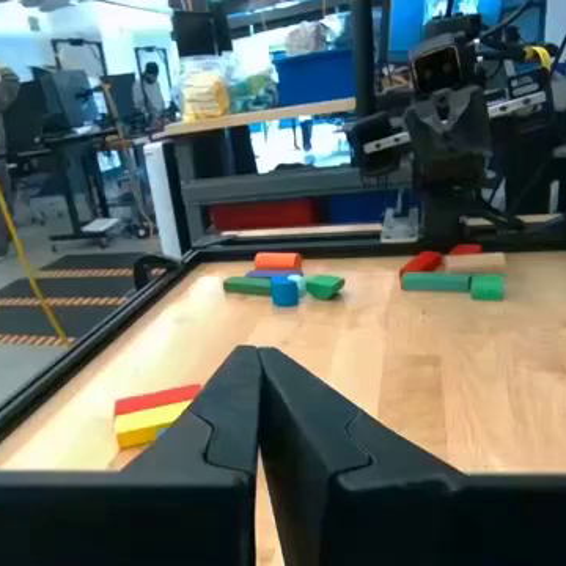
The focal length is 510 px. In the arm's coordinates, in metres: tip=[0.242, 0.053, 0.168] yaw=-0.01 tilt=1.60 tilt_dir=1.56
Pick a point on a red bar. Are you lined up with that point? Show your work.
Red bar: at (151, 400)
Spot straight below the gripper: below the image
Offset right in the image ~ -0.088 m
Offset up in the image ~ 0.282 m
Image right, in the arm's axes = (cos(yaw), sin(yaw)) = (cos(-0.01), sin(-0.01)) = (1.000, -0.010)
Image up, in the arm's axes = (-sin(yaw), cos(yaw)) = (0.010, 1.000)
Move = offset right * image right + offset up * image up = -0.088 * (1.000, -0.010) + 0.282 * (0.010, 1.000) = (-0.085, 0.283) m
New position = tip + move = (0.242, 0.053) + (-0.085, 0.283) = (0.157, 0.336) m
Length of the move = sqrt((-0.085)**2 + 0.283**2) = 0.295 m
Lined up (within 0.02 m)? 0.295 >= 0.02, so no
